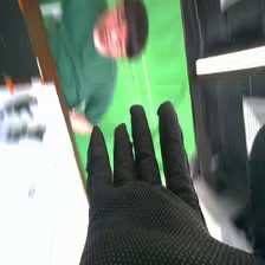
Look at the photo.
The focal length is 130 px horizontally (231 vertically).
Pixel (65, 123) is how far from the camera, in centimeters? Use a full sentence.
Pixel (65, 123) appears at a camera distance of 43.5 centimeters.
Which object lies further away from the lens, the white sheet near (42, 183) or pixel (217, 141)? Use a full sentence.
Of the white sheet near (42, 183) and pixel (217, 141), the one farther from the camera is pixel (217, 141).
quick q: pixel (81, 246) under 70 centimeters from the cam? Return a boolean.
True
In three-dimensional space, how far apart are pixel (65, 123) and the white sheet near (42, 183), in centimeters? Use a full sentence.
Going straight from pixel (65, 123) to the white sheet near (42, 183) covers 19.3 centimeters.
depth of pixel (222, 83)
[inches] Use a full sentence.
The distance between the lens and pixel (222, 83) is 78.6 inches.
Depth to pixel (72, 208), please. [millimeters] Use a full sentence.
Along the camera's viewing axis, pixel (72, 208) is 354 millimeters out.
